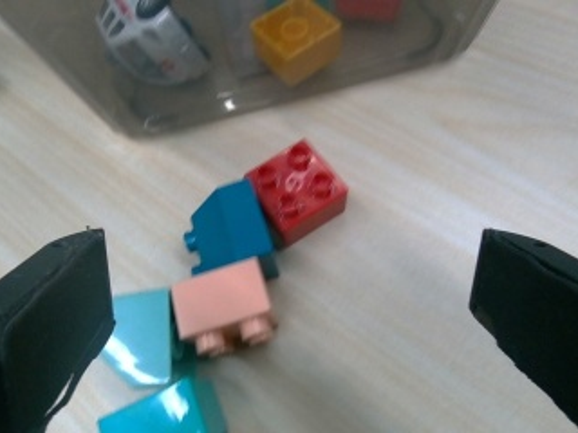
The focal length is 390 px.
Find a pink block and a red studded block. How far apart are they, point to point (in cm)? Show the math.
Pink block: pixel (223, 305), depth: about 13.1 cm
Red studded block: pixel (295, 190), depth: about 15.9 cm
Difference across the image: about 4.9 cm
Depth difference = 15.9 - 13.1 = 2.8 cm
Distance = sqrt(difference across the image^2 + depth difference^2) = sqrt(4.9^2 + 2.8^2) = 5.6 cm
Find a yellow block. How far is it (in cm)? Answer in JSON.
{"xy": [295, 35], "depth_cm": 15.6}
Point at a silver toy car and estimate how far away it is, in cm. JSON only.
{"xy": [149, 35], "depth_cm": 14.3}
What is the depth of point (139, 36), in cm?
14.3
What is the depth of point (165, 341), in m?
0.129
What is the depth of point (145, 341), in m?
0.130
